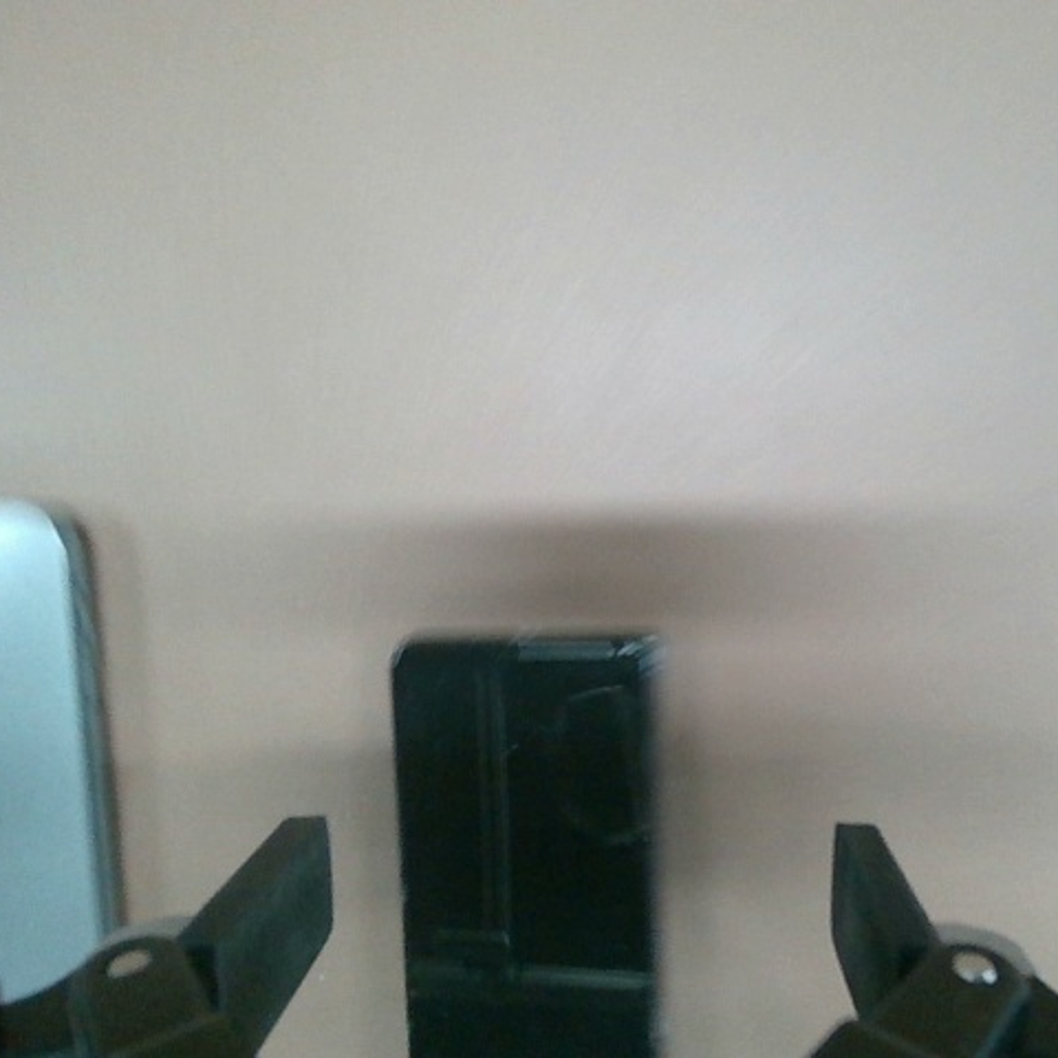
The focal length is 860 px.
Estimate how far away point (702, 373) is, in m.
0.23
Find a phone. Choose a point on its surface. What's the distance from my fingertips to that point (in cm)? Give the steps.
Where the fingertips would meet: at (590, 843), depth ≈ 16.4 cm
Phone: at (525, 776), depth ≈ 23.1 cm
Forward = object depth - fingertip depth = 23.1 - 16.4 = 6.7 cm
Right of the fingertips ≈ -2.2 cm
Down from the fingertips ≈ 0.7 cm
Distance = sqrt(forward^2 + right^2 + down^2) = sqrt(6.7^2 + (-2.2)^2 + 0.7^2) = 7.1 cm
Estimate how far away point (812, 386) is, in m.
0.23
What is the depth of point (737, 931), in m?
0.24
